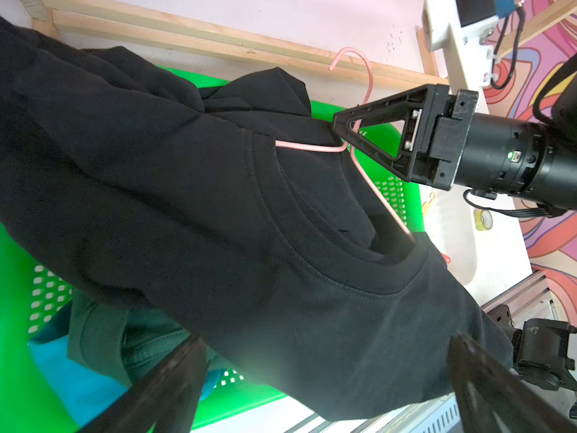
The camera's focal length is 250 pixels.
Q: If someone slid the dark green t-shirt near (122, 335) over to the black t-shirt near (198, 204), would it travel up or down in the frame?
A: up
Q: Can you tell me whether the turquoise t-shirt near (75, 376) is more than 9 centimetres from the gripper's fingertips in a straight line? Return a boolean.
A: true
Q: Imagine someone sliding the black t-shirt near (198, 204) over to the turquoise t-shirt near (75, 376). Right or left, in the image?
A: left
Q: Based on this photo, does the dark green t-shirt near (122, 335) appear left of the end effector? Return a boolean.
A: true
